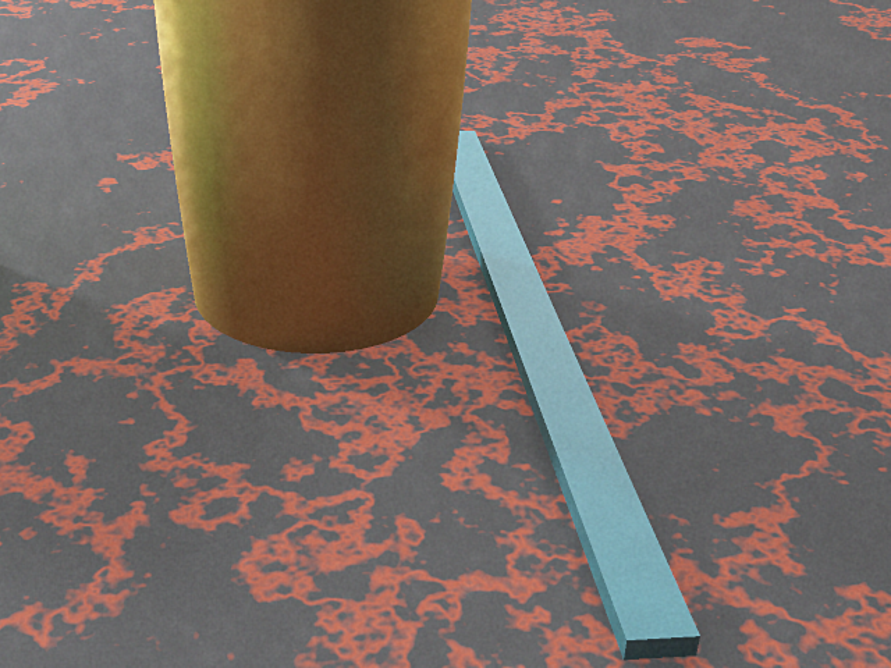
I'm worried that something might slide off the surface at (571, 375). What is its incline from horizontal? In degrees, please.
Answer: 0 degrees
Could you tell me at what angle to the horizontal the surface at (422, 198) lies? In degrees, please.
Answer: 86 degrees
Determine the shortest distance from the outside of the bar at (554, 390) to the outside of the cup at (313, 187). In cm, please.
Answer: 1.4 centimeters
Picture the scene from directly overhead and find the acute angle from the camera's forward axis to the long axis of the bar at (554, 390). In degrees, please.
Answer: 10 degrees
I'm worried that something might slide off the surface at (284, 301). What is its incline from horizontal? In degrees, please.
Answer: 86 degrees
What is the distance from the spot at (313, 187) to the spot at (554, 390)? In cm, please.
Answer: 7.6 centimeters
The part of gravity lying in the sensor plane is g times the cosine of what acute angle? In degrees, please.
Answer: 30 degrees
